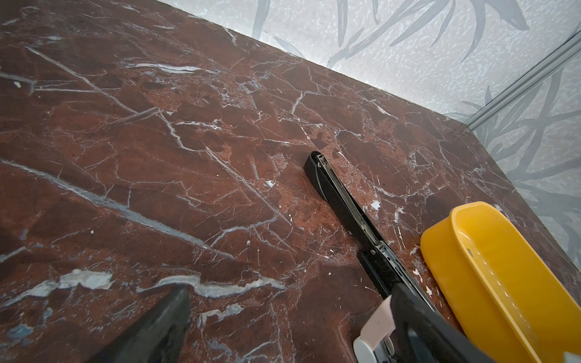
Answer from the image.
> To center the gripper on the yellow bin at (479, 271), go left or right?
right
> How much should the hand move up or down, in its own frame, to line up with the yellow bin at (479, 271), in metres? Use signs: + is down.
0.103
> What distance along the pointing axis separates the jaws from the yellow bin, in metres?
0.100
